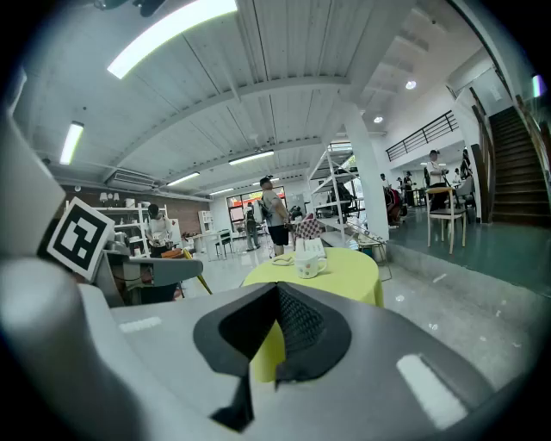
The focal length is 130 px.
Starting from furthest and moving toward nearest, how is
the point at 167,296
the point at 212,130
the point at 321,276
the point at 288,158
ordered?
the point at 288,158
the point at 212,130
the point at 321,276
the point at 167,296

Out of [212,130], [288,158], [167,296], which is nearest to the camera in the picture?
[167,296]

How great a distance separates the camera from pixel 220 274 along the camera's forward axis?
8.215 feet

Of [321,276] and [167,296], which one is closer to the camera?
[167,296]

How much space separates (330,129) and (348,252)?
2792 millimetres

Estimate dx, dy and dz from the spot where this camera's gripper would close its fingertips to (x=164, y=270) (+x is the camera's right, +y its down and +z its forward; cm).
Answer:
(-12.0, 0.6, 0.6)

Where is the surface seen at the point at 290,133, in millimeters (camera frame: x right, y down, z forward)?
(310, -1995, 2754)

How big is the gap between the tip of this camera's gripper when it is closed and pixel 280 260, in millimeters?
655

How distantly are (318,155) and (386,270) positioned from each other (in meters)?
3.399

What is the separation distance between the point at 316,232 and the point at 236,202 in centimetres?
326.5

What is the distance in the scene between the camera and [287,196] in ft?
16.368

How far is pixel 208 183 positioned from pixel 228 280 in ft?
13.426

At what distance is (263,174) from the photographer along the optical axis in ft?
15.381

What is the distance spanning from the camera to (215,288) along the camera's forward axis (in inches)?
78.33

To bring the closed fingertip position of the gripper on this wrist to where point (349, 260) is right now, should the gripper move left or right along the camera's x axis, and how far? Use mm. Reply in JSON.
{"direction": "right", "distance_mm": 344}

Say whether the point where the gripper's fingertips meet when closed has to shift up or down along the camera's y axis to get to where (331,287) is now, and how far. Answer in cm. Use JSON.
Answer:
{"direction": "down", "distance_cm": 18.5}

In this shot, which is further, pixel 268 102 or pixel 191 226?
pixel 191 226

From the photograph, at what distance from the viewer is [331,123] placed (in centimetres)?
218.5

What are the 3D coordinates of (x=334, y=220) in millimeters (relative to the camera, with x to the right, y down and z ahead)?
(1222, 37, 2656)

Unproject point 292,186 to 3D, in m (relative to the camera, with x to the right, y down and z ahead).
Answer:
(0.581, -1.248, 4.987)

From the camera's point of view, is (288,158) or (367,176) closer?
(367,176)

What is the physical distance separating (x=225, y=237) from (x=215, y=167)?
2.171m

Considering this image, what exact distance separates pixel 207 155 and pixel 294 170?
3090 mm

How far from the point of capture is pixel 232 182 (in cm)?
466.7

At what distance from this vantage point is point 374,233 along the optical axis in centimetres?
153.5

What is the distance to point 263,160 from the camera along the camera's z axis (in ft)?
13.050

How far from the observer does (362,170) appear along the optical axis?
170.4 cm
